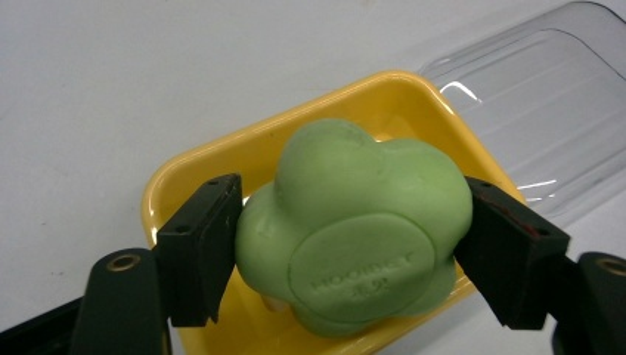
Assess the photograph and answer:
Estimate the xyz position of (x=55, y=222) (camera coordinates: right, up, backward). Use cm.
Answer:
(-15.3, -2.6, -18.8)

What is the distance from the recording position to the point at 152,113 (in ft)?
0.724

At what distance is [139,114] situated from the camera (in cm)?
22.0

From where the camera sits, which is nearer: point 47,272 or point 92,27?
point 47,272

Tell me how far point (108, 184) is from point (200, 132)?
2.54 inches

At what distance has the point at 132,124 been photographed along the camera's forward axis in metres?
0.216

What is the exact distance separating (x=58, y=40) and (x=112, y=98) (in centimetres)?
7.2

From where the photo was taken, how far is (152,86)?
0.230m

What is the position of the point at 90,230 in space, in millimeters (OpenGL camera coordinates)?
(-131, -31, -187)

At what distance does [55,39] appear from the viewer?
0.788ft

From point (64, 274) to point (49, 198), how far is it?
50 millimetres

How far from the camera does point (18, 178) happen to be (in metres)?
0.198

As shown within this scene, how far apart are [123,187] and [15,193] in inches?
2.51

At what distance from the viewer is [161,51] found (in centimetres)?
24.3

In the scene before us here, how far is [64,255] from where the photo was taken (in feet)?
0.593
